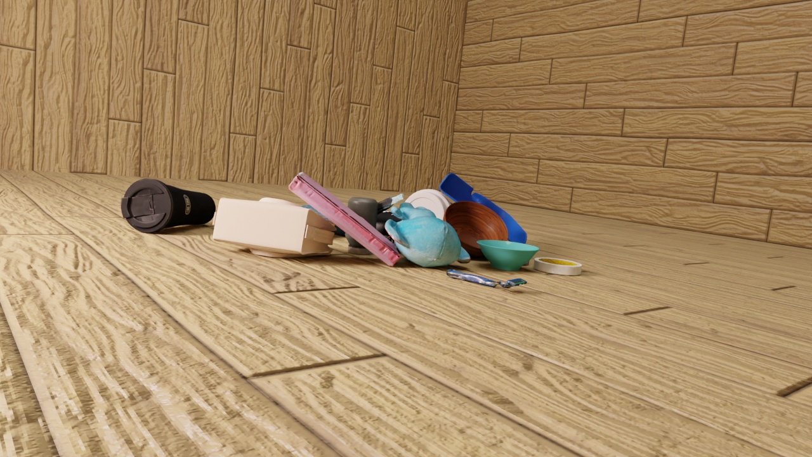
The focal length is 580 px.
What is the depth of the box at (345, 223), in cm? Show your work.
Endpoints: (292, 179), (398, 260)
Real size ≈ 24.1 cm
Size in the image = √((398 − 292)² + (260 − 179)²) = 133 px
Depth = focal length × real size ÷ size in the image = 580 × 24.1 ÷ 133 = 105.1 cm
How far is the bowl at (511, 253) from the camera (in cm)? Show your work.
Endpoints: (477, 243), (539, 249)
Real size ≈ 12.1 cm
Size in the image = √((539 − 477)² + (249 − 243)²) = 62 px
Depth = focal length × real size ÷ size in the image = 580 × 12.1 ÷ 62 = 113.2 cm
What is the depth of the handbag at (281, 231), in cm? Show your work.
Endpoints: (213, 221), (334, 236)
Real size ≈ 22.5 cm
Size in the image = √((334 − 213)² + (236 − 221)²) = 122 px
Depth = focal length × real size ÷ size in the image = 580 × 22.5 ÷ 122 = 107.0 cm
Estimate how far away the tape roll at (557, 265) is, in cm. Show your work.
Endpoints: (533, 264), (581, 269)
Real size ≈ 9.8 cm
Size in the image = √((581 − 533)² + (269 − 264)²) = 48 px
Depth = focal length × real size ÷ size in the image = 580 × 9.8 ÷ 48 = 118.4 cm
